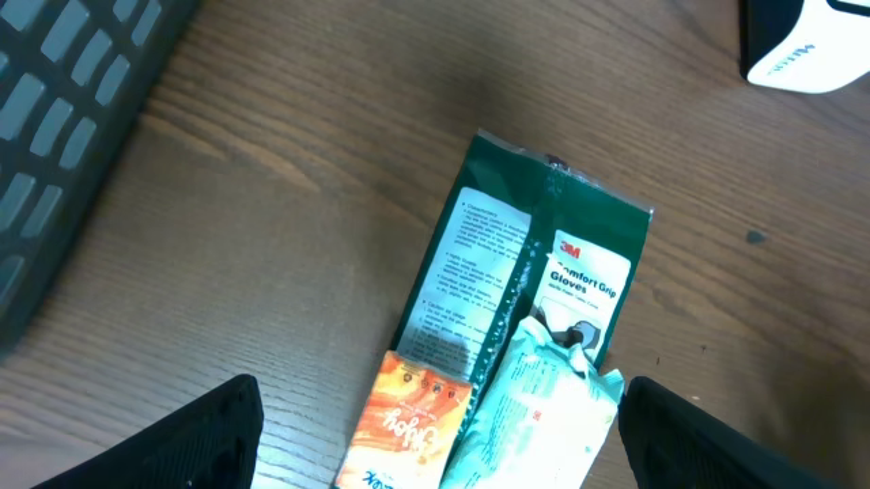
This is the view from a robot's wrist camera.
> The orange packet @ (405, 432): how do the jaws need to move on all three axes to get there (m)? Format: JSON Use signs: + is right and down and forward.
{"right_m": -0.02, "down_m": 0.12, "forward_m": 0.09}
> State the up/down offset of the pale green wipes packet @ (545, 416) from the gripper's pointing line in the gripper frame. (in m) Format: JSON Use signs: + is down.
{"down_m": 0.12}
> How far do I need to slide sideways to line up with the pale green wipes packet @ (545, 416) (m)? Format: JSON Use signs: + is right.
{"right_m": 0.06}
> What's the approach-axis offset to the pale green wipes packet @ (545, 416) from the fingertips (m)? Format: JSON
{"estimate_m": 0.11}
